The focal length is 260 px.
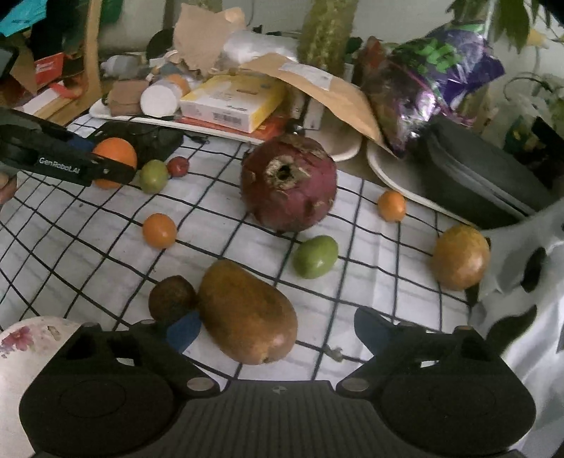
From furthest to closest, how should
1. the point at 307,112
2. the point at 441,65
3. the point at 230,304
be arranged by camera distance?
the point at 307,112 > the point at 441,65 > the point at 230,304

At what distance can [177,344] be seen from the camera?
101mm

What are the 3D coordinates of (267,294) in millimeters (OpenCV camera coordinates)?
(-7, 28, 149)

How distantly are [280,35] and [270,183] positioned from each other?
619mm

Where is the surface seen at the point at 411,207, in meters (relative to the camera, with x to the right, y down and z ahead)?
(0.141, -0.041, 0.256)

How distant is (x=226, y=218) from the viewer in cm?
22.1

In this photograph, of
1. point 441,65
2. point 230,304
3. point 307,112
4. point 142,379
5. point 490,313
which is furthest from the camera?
point 307,112

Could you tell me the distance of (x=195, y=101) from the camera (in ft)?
0.931

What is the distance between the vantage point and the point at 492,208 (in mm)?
197

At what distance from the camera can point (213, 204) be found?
0.229m

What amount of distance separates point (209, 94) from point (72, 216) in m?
0.221

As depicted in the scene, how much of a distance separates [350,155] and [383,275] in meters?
0.139

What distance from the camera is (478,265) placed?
0.568 ft

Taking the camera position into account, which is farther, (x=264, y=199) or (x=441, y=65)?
(x=441, y=65)

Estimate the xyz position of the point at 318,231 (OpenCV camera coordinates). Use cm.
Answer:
(3.3, -1.2, 22.3)

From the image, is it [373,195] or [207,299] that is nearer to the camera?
[207,299]

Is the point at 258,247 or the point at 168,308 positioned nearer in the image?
the point at 168,308

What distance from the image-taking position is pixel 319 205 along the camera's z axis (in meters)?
0.181

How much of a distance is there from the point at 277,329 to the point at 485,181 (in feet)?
0.758

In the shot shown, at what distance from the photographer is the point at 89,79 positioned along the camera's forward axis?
51.0 centimetres

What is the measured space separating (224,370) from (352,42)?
0.716 metres

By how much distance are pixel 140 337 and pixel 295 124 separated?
0.287 meters

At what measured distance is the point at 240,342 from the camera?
136 mm
